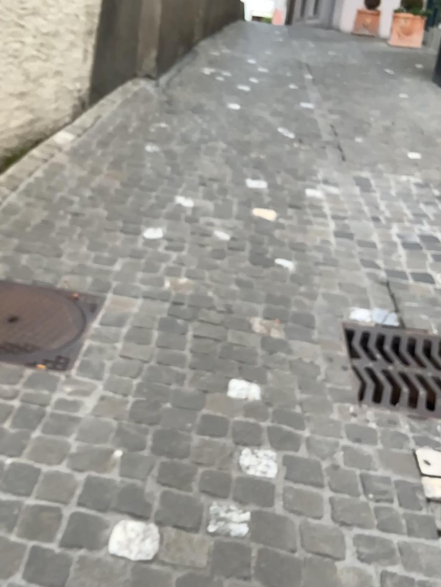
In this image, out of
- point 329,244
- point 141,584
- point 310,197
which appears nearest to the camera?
point 141,584

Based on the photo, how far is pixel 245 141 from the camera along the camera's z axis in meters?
4.48

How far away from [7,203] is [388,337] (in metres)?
1.77

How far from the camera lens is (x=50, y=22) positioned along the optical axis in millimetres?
3578

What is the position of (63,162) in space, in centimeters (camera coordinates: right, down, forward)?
(-85, -70, 358)

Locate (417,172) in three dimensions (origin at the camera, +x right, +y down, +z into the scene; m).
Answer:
(1.28, -0.79, 4.40)

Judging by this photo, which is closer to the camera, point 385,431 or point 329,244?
point 385,431

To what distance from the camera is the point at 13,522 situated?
151 cm

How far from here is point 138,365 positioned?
6.94ft

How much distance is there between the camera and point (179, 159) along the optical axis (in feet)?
12.9

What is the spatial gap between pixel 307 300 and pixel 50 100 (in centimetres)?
205

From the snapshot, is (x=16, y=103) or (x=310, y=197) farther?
(x=310, y=197)

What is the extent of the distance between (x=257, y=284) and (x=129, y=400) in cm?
93

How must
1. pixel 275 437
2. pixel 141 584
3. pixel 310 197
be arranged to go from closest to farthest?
pixel 141 584, pixel 275 437, pixel 310 197

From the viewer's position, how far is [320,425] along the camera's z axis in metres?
1.99

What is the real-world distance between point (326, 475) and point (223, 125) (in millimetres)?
3392

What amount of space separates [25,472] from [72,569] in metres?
0.30

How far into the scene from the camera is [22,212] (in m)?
2.99

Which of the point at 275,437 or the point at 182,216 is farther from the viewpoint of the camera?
the point at 182,216

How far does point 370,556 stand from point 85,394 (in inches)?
34.1

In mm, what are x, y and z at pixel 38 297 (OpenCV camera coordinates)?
(-647, 13, 2389)

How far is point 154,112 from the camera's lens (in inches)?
189

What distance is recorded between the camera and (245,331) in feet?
7.82
